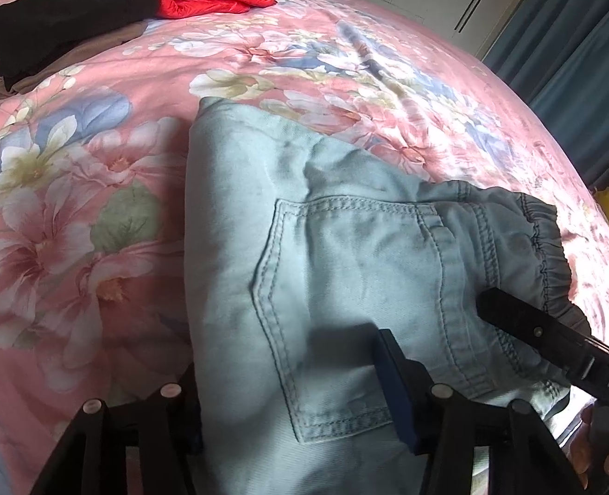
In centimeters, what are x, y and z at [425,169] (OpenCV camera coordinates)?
(10.7, -7.0, 23.1)

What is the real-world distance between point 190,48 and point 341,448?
1.198 feet

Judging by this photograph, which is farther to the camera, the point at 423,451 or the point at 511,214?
the point at 511,214

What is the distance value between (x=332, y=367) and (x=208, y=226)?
71 millimetres

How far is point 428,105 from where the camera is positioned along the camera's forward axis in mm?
308

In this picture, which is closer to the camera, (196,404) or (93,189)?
(196,404)

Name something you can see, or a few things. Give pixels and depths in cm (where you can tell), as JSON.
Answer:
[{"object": "grey elastic waistband", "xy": [546, 249]}, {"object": "pink floral bedspread", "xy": [77, 156], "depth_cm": 13.8}, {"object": "folded black garment", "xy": [68, 22]}]

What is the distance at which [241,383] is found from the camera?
0.265 ft

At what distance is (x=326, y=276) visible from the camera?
0.111 m

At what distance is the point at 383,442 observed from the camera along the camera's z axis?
86 millimetres

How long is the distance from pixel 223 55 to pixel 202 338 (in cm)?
30.0

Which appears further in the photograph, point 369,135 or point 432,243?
point 369,135

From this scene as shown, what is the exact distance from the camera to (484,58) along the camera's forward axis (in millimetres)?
1921

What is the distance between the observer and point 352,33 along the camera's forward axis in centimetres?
37.6

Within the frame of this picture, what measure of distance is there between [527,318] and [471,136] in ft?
1.017

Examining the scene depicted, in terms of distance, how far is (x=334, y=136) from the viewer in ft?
0.682

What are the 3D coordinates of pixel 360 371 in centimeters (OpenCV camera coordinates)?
(2.1, 4.7, 10.0)

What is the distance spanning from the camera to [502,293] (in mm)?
119
